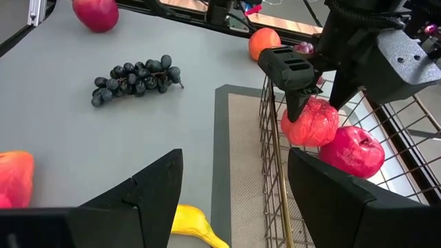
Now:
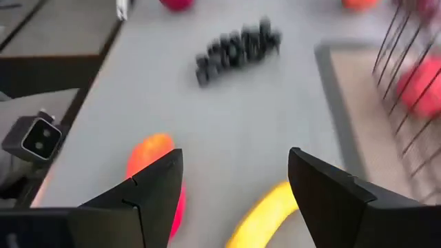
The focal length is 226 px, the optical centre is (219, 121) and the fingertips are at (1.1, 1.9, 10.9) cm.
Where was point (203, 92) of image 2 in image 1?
[93, 114]
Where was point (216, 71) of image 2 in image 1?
[109, 95]
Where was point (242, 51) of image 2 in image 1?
[141, 80]
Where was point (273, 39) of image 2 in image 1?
[171, 74]
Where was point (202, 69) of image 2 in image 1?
[99, 91]
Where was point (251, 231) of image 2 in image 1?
out of view
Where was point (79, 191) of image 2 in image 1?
out of view
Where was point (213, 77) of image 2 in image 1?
[108, 100]
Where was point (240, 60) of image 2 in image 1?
[137, 87]
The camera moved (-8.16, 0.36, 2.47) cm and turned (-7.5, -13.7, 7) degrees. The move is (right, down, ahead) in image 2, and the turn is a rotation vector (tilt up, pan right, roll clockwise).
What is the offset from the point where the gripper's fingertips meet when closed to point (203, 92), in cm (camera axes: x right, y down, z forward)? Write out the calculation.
In image 1: (93, 114)
Lens distortion: small
Without the rotation = (93, 114) rotated by (7.5, 13.7, -7) degrees = (154, 97)
Disparity in x = 154 - 203 = -49 px
Pixels from centre = 154 - 219 = -65 px
Depth = (focal length · move right - pixels from centre · move ahead) / disparity = (226 · (-8.16) - (-65) · 2.47) / (-49) = (-1844.16 - (-160.55)) / (-49) = -1683.61 / (-49) = 34.4 cm
Right of the camera = (x - centre x) · depth / focal length = (203 - 219) · 34.4 / 226 = -2.4 cm
Down from the camera = (y - centre y) · depth / focal length = (92 - 121) · 34.4 / 226 = -4.4 cm
Offset = (right, down, depth) - fingertips = (-2.4, -4.4, 34.4) - (1.1, 1.9, 10.9) = (-3.5, -6.3, 23.5) cm
If I closed now, would that point be between the fingertips? no
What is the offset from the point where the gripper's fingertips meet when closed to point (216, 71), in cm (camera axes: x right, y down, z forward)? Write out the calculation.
In image 1: (109, 95)
Lens distortion: small
Without the rotation = (109, 95) rotated by (7.5, 13.7, -7) degrees = (165, 78)
Disparity in x = 165 - 216 = -51 px
Pixels from centre = 165 - 219 = -54 px
Depth = (focal length · move right - pixels from centre · move ahead) / disparity = (226 · (-8.16) - (-54) · 2.47) / (-51) = (-1844.16 - (-133.38)) / (-51) = -1710.78 / (-51) = 33.5 cm
Right of the camera = (x - centre x) · depth / focal length = (216 - 219) · 33.5 / 226 = -0.4 cm
Down from the camera = (y - centre y) · depth / focal length = (71 - 121) · 33.5 / 226 = -7.4 cm
Offset = (right, down, depth) - fingertips = (-0.4, -7.4, 33.5) - (1.1, 1.9, 10.9) = (-1.5, -9.3, 22.6) cm
If I closed now, would that point be between the fingertips? no
